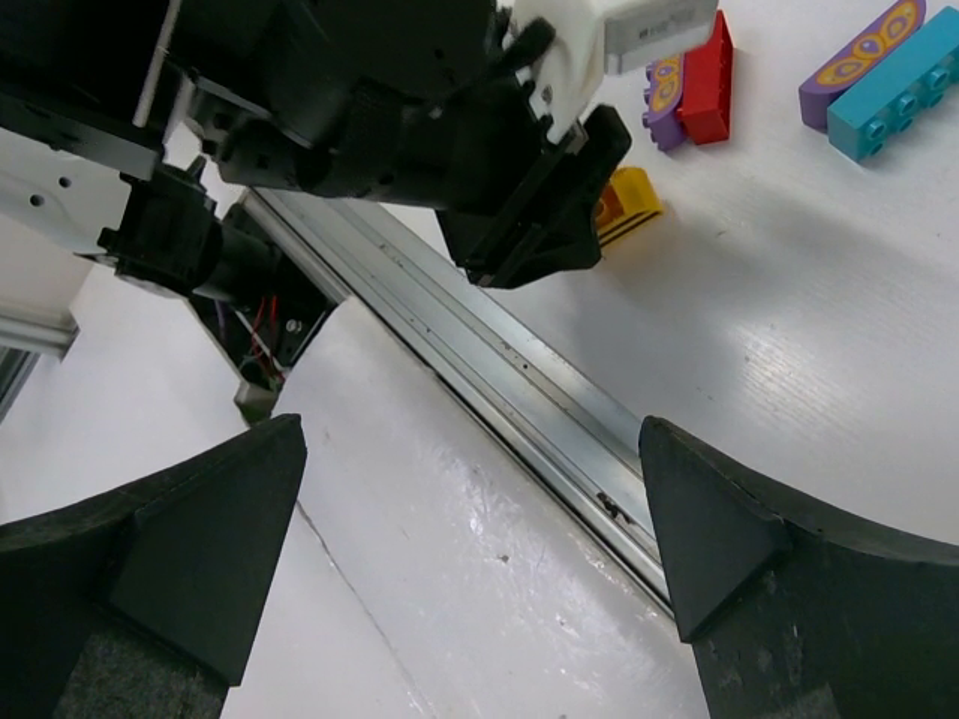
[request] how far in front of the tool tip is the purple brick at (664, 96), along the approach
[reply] 9.6 in.
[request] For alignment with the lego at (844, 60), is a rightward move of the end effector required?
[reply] Yes.
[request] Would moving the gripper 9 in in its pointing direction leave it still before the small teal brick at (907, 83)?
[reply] No.
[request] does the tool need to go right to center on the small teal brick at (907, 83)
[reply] Yes.
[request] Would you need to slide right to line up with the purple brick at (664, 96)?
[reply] Yes.
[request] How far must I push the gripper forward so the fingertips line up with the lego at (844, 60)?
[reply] 8.3 in.
